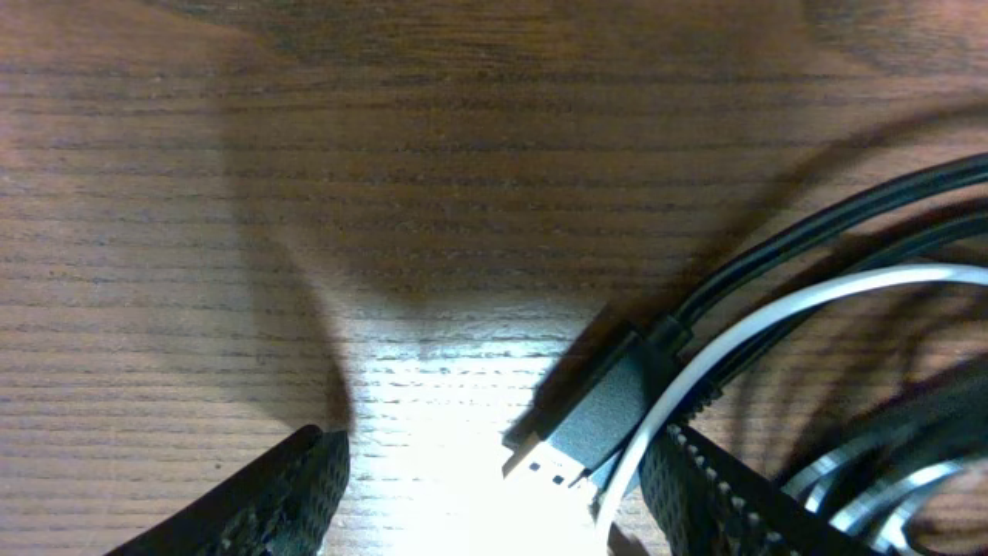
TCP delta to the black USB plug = 0.7 inches right, 0.2 inches up, 0.1 inches forward.
